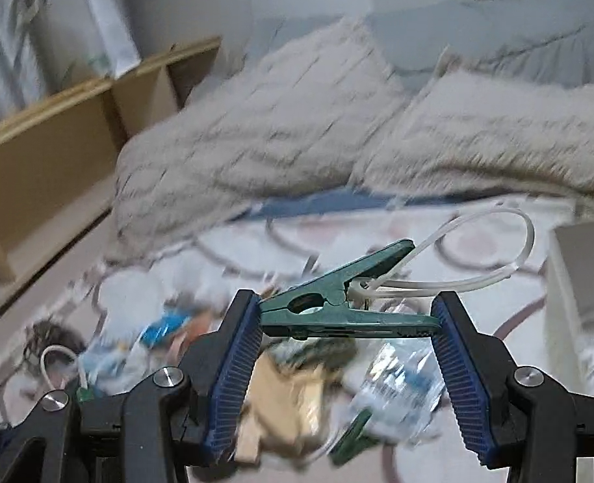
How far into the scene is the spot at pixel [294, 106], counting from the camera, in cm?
76.2 cm
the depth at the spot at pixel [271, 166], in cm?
72.0 cm
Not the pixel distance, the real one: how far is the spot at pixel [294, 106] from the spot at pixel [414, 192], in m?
0.328 m
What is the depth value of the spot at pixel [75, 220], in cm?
86.3 cm
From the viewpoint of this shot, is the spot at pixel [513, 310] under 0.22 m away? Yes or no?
no
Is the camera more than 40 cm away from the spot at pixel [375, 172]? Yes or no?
yes
